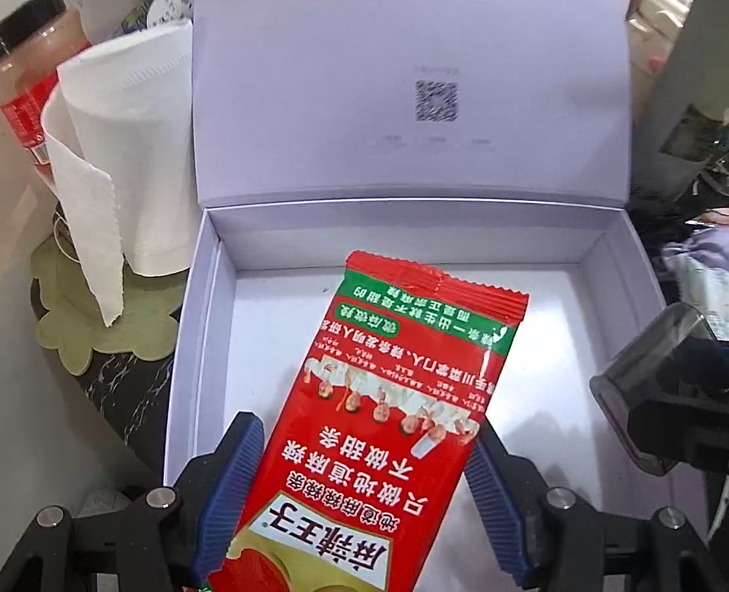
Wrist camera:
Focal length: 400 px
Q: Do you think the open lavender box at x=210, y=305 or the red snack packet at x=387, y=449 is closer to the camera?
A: the red snack packet
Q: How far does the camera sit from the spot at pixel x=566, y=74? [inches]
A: 7.3 in
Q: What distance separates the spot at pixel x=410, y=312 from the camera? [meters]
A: 0.103 m
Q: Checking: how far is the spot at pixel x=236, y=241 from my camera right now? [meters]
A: 0.220 m
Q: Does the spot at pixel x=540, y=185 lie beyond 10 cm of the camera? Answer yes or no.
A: yes
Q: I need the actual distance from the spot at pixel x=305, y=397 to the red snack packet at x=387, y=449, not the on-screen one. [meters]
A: 0.024 m
